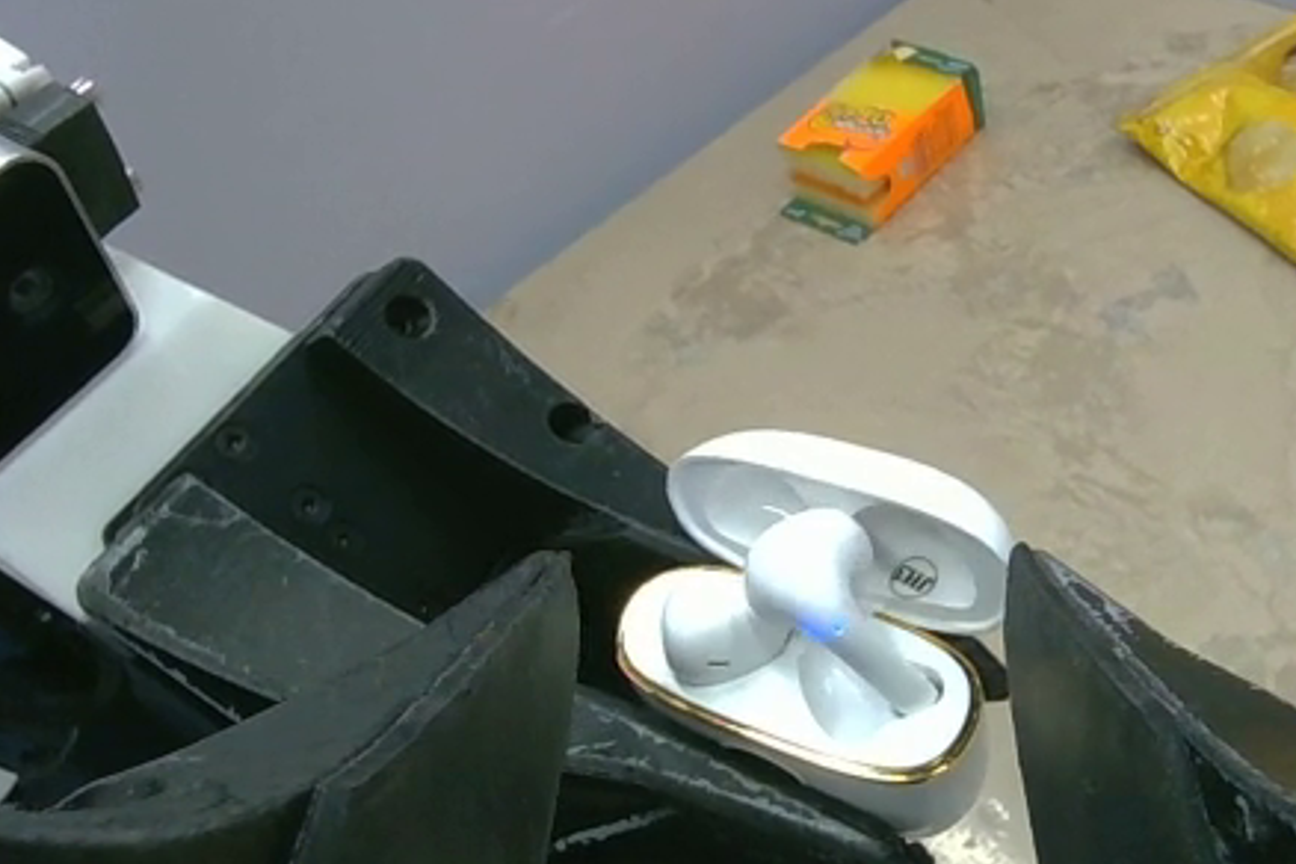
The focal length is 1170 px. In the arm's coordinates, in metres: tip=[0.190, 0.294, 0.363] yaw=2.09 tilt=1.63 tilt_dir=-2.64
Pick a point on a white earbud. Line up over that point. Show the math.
White earbud: at (809, 566)
Spot straight below the gripper: (784, 575)
Gap right in the image ≈ 0.004 m
Gap up in the image ≈ -0.001 m
Image right, in the arm's axes = (cos(yaw), sin(yaw)) = (cos(2.09), sin(2.09)) = (-0.496, 0.868)
Image up, in the arm's axes = (-sin(yaw), cos(yaw)) = (-0.868, -0.496)
Move = gap right × image right + gap up × image up = 0.004 × (-0.496, 0.868) + (-0.001) × (-0.868, -0.496) = (-0.001, 0.004) m
Goal = tip + move = (0.190, 0.294) + (-0.001, 0.004) = (0.189, 0.298) m
Length of the move = √((-0.001)² + 0.004²) = 0.004 m
Lined up before moving (within 0.02 m)? 0.004 < 0.02, so yes
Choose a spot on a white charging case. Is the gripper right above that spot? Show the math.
White charging case: at (895, 764)
Spot straight below the gripper: (784, 575)
Gap right in the image ≈ 0.010 m
Gap up in the image ≈ -0.018 m
Image right, in the arm's axes = (cos(yaw), sin(yaw)) = (cos(2.09), sin(2.09)) = (-0.496, 0.868)
Image up, in the arm's axes = (-sin(yaw), cos(yaw)) = (-0.868, -0.496)
Move = gap right × image right + gap up × image up = 0.010 × (-0.496, 0.868) + (-0.018) × (-0.868, -0.496) = (0.011, 0.018) m
Goal = tip + move = (0.190, 0.294) + (0.011, 0.018) = (0.201, 0.312) m
Length of the move = √(0.011² + 0.018²) = 0.021 m
Lined up (within 0.02 m)? 0.021 ≥ 0.02, so no
